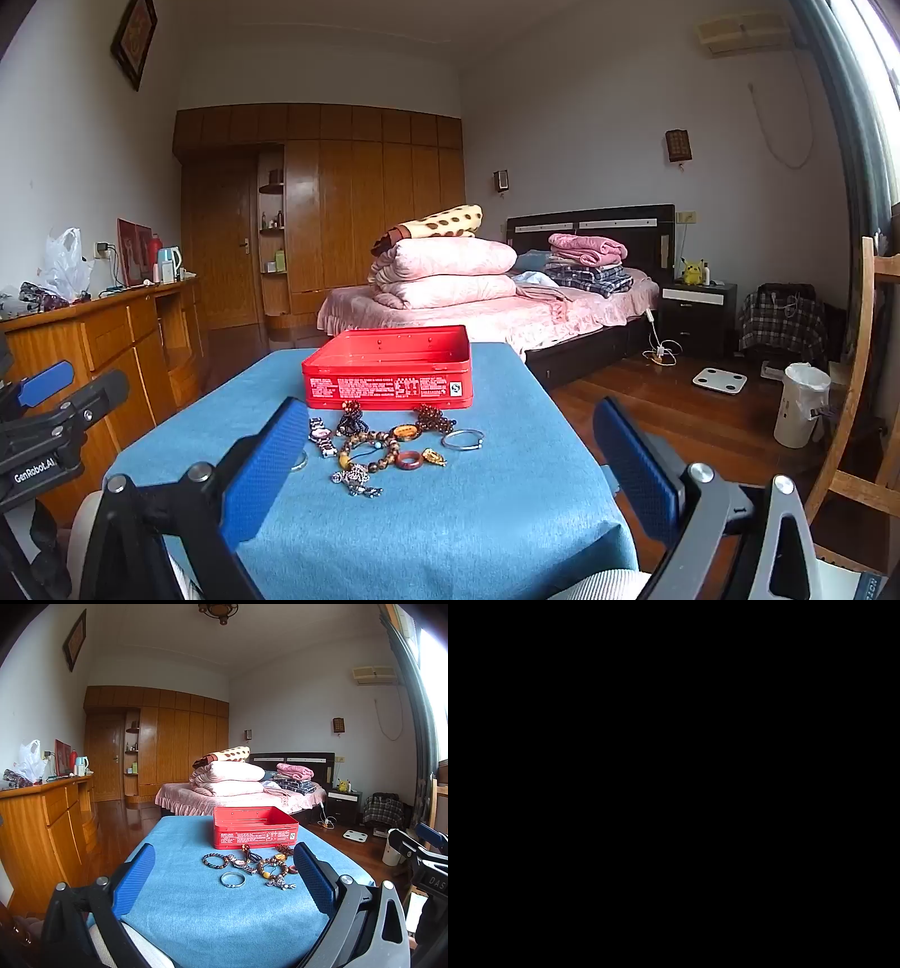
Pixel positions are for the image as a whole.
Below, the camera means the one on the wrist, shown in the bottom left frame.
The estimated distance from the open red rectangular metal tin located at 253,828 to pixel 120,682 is 4.1 metres.
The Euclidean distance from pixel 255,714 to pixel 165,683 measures 2.2 metres.
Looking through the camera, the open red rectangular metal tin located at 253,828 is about 0.4 metres away.
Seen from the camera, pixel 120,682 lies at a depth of 2.6 metres.
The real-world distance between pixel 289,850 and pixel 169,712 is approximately 3.9 metres.
